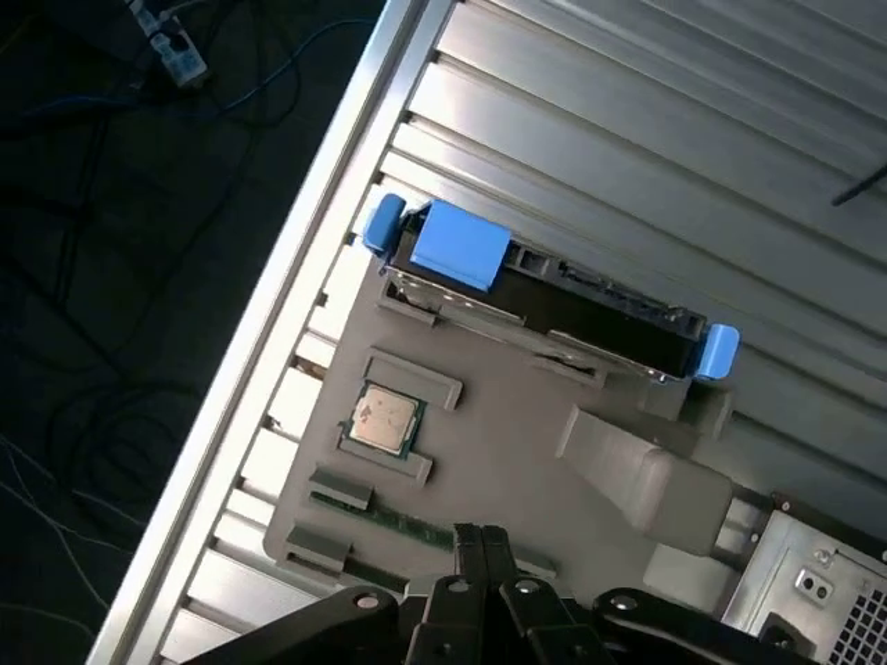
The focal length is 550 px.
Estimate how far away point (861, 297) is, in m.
0.33
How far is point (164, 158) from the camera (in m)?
1.10
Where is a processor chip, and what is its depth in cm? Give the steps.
Position in the image: (383, 421)
Opposite edges: (356, 409), (413, 430)
Size in pixels = sqrt((413 - 356)^2 + (430 - 409)^2) = 61 px
Physical size: about 3.4 cm
Distance = focal length * physical size / size in pixels = 550 * 3.4 / 61 = 30.7 cm
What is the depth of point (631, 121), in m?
0.32
